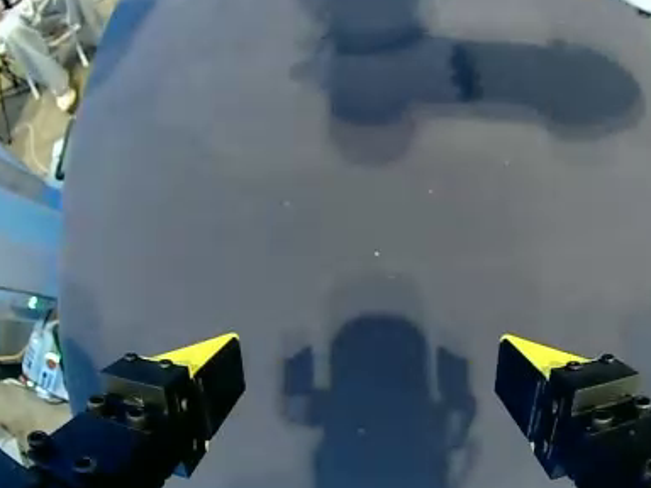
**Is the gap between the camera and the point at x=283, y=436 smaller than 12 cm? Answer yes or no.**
No

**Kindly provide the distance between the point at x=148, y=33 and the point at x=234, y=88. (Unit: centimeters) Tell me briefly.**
The distance separating the point at x=148, y=33 and the point at x=234, y=88 is roughly 17.4 cm.

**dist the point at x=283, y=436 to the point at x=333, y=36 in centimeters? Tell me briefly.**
Taking depth into account, the point at x=283, y=436 and the point at x=333, y=36 are 33.5 cm apart.

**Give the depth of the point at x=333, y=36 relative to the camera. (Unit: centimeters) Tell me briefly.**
From the viewpoint of this photo, the point at x=333, y=36 is 28.6 cm away.

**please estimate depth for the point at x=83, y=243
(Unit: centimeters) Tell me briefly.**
The point at x=83, y=243 has a depth from the camera of 28.7 cm.

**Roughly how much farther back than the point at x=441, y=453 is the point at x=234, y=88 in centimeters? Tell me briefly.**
The difference in camera distance, the point at x=234, y=88 minus the point at x=441, y=453, is 7.6 cm.

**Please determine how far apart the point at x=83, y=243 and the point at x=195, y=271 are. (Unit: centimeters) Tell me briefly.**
The point at x=83, y=243 and the point at x=195, y=271 sit about 13.7 cm from each other.

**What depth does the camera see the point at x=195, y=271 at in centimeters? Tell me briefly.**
The point at x=195, y=271 is at a depth of 26.4 cm.

